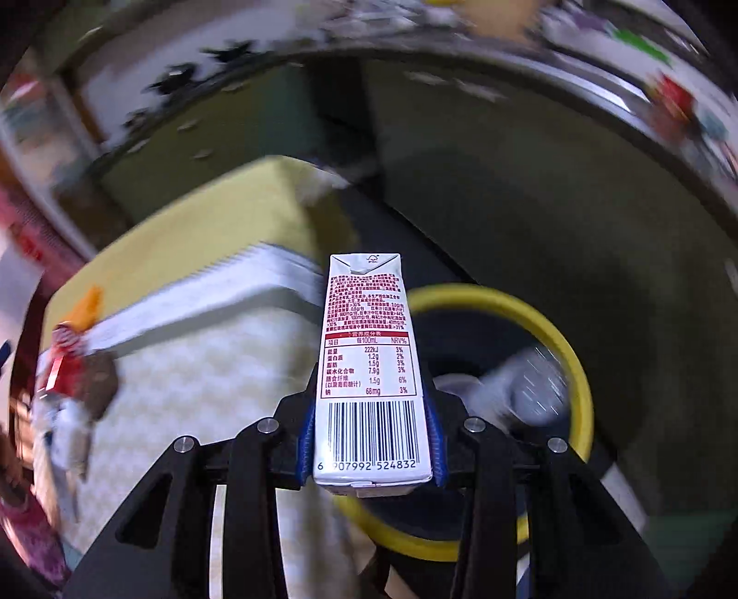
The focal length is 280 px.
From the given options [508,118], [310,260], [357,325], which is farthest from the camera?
[508,118]

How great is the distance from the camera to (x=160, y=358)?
21.1cm

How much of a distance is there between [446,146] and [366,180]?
662 mm

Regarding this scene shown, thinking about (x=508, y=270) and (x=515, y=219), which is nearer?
(x=515, y=219)

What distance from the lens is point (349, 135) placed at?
1097 millimetres

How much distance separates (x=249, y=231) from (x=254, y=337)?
0.12 meters

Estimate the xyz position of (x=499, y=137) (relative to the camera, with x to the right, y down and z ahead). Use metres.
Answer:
(0.271, -0.341, 0.471)

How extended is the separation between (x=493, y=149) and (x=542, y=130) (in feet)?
0.49

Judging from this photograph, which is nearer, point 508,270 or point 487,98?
point 487,98

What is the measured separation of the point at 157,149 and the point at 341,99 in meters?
1.08

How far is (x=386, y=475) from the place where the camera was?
0.07m

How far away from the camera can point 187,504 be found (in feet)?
0.15

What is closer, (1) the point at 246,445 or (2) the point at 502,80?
(1) the point at 246,445

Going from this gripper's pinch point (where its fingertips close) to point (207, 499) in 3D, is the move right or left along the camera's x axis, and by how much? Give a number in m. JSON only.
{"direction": "left", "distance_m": 0.047}

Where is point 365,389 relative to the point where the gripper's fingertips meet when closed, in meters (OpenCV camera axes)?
(-0.002, -0.007, -0.036)

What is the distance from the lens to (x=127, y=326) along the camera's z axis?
0.24m

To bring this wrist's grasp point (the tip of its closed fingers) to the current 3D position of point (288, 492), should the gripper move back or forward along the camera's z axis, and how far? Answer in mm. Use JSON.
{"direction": "forward", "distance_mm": 21}

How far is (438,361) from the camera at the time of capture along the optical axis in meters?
0.31

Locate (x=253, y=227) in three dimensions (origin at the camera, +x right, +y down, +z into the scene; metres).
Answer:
(-0.116, -0.076, 0.268)

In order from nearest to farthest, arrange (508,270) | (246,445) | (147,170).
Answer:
(246,445) < (508,270) < (147,170)

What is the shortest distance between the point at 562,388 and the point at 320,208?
0.38 metres

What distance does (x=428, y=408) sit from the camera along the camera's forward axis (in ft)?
0.29

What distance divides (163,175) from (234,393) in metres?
1.72

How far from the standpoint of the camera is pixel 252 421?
0.17 meters

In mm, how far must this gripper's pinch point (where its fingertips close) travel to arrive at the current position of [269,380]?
93

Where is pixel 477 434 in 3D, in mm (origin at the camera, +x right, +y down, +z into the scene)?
(31, 38, 71)

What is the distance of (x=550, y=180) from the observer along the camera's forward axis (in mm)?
423
